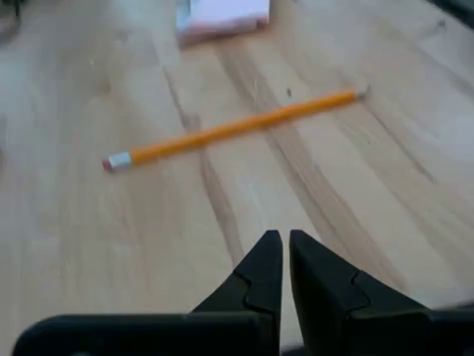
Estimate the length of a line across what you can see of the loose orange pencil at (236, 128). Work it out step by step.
Actual size ≈ 18.6 cm
Edge pixels: (104, 166), (365, 92)
Size in the image = √((365 − 104)² + (166 − 92)²) = 271 px
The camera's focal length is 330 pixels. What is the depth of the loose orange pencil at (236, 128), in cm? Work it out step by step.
Distance = focal length × actual size / size in the image = 330 × 18.6 / 271 = 22.6 cm
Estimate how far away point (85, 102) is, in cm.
26.8
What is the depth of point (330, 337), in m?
0.07
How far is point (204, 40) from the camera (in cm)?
29.2
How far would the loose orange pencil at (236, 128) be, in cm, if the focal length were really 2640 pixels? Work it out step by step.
Distance = focal length × actual size / size in the image = 2640 × 18.6 / 271 = 181.2 cm
